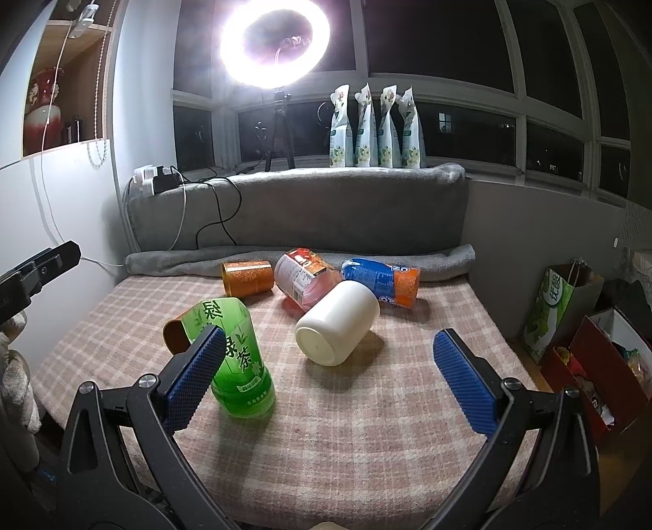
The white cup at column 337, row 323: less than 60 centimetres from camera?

yes

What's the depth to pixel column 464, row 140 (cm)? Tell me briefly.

Close to 104.2 centimetres.

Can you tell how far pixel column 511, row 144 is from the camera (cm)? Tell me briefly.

99.6 centimetres.

